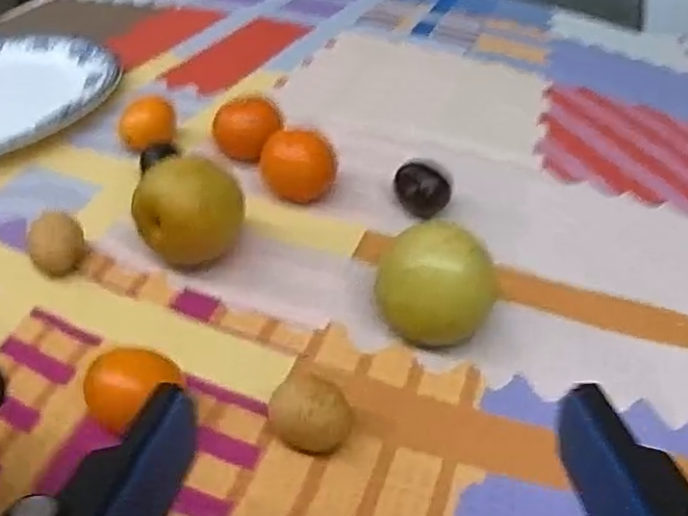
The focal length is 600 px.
<question>Pushing the green pear at (434, 283) in a straight line until it touches the brown pear at (187, 208): which way does the green pear at (434, 283) travel in the camera's view, right or left?</question>
<answer>left</answer>
<question>If the brown pear at (187, 208) stays put and the green pear at (434, 283) is nudged sideways toward it, is the green pear at (434, 283) nudged right or left?</question>
<answer>left</answer>
